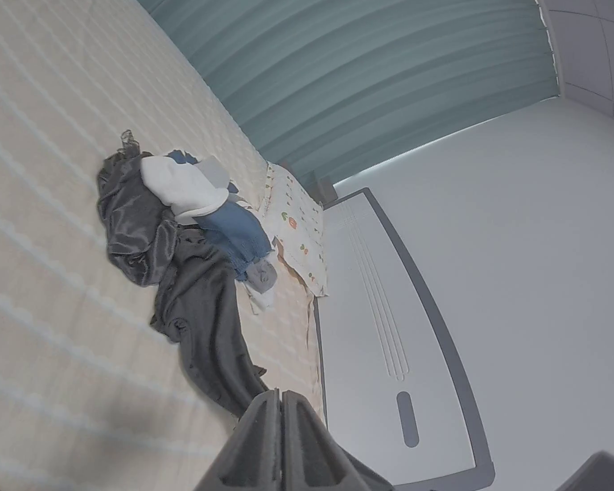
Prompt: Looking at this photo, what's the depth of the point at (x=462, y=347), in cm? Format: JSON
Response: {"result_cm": 57.7}

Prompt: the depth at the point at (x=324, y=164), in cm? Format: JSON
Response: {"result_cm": 171.7}

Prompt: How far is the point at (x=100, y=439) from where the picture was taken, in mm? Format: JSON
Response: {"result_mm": 137}

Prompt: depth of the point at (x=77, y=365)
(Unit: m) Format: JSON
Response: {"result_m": 0.162}

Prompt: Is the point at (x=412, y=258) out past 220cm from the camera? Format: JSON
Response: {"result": false}

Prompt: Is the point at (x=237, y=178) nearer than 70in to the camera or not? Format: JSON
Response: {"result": true}

